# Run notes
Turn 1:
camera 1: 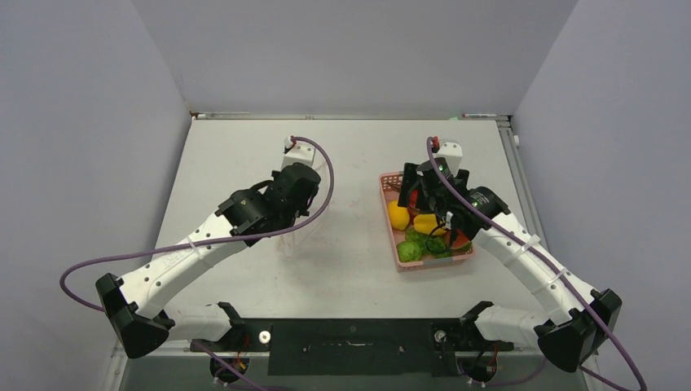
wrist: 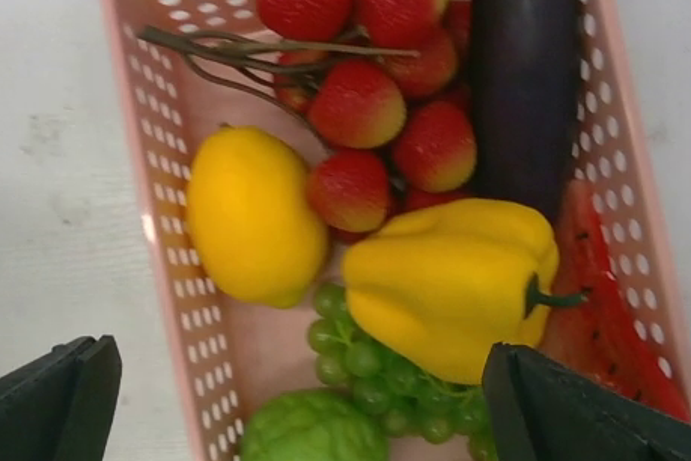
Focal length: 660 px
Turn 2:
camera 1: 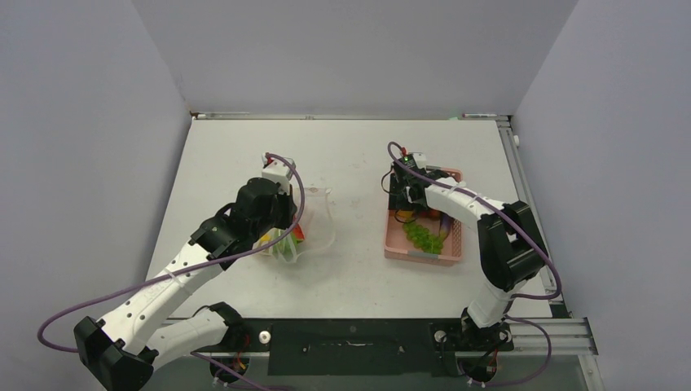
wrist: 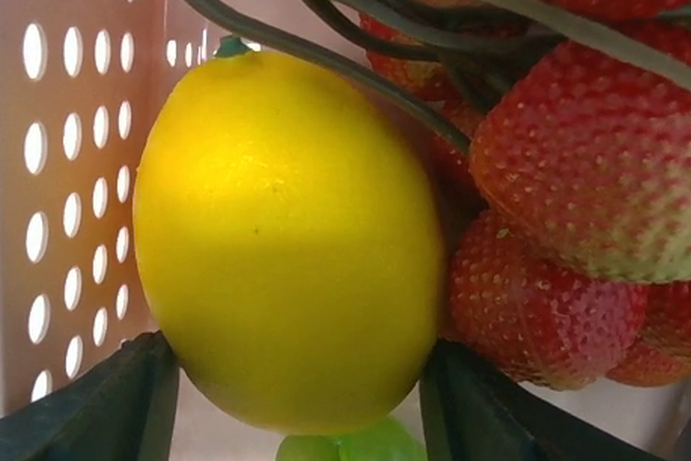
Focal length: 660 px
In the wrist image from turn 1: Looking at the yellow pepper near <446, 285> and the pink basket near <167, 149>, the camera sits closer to the yellow pepper.
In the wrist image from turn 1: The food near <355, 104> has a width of 3.8 cm.
